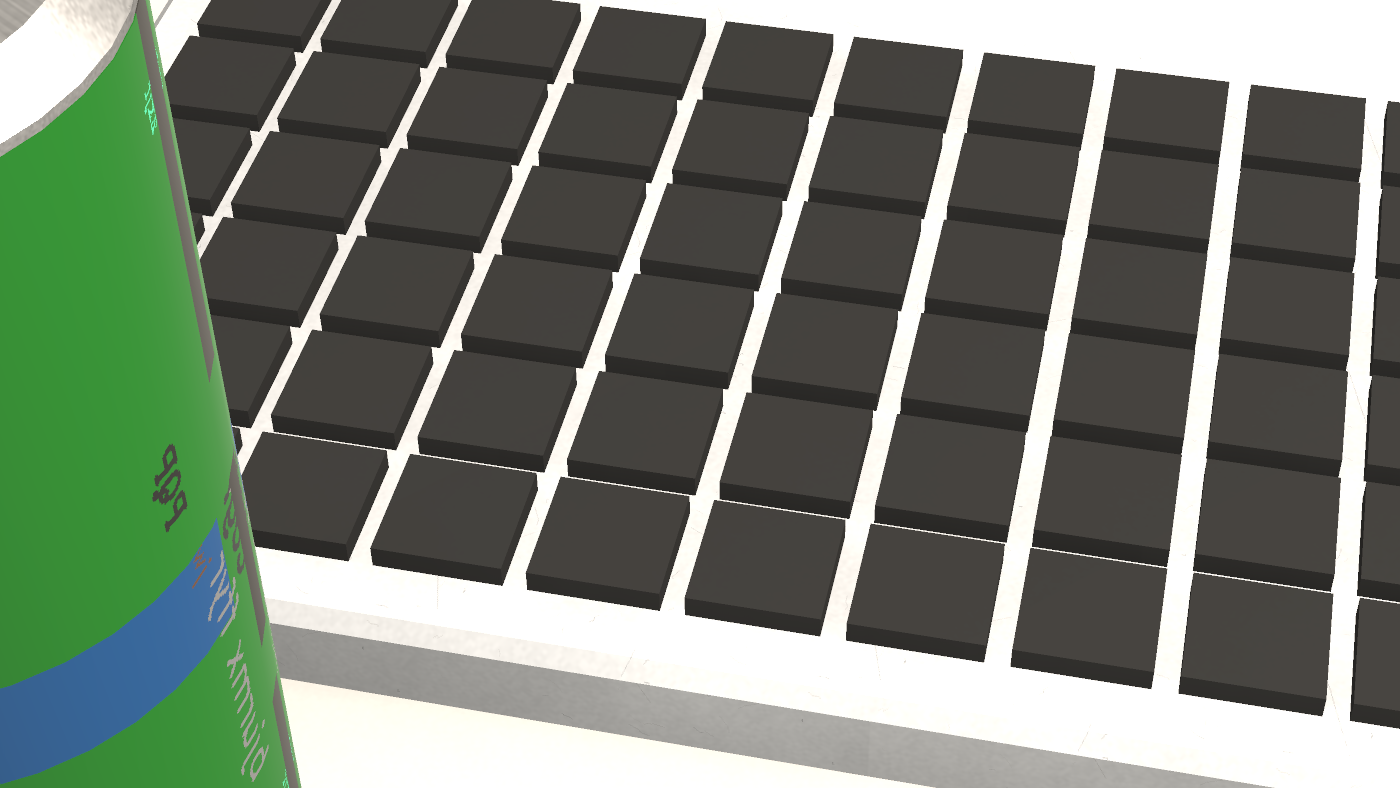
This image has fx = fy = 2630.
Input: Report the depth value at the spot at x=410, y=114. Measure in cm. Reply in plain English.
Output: Approximately 37.4 cm.
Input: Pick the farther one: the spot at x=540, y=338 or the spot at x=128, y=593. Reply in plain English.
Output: The spot at x=540, y=338, by depth.
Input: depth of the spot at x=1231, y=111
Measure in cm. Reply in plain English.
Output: Its depth is about 37.2 cm.
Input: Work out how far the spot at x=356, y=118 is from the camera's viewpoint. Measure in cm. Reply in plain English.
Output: 36.9 cm, roughly.
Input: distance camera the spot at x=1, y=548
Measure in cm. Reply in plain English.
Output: The camera is 20.5 cm from the spot at x=1, y=548.
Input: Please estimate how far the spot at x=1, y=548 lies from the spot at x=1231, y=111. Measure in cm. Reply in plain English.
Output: Approximately 21.8 cm.
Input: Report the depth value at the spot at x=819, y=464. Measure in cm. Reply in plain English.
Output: The depth is 31.8 cm.
